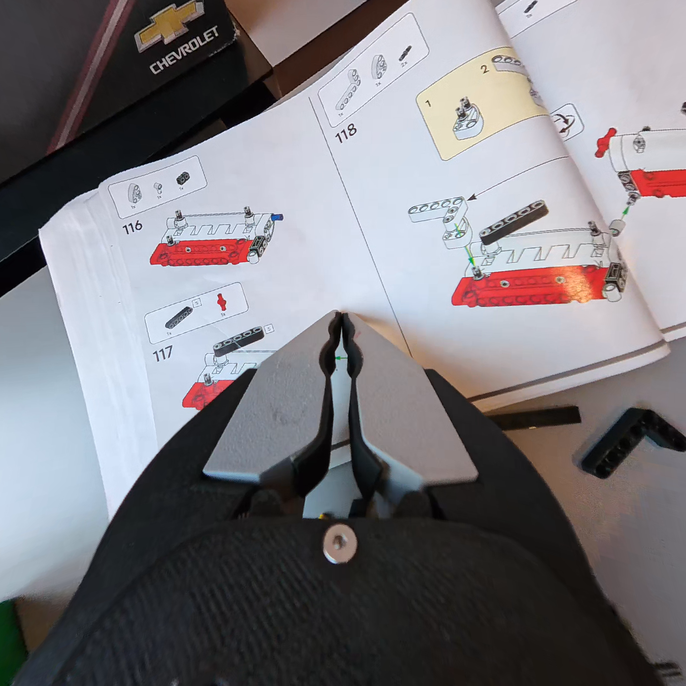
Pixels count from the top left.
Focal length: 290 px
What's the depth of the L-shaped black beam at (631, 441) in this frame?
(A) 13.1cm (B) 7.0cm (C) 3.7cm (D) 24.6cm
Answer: A
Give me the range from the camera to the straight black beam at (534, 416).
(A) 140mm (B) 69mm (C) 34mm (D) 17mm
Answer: A
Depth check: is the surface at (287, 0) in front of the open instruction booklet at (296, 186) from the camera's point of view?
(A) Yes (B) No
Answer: B
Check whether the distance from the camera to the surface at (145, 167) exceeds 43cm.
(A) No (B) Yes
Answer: A
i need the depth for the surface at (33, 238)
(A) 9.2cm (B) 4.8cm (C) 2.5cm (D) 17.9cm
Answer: D
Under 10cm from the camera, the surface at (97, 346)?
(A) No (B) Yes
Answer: A
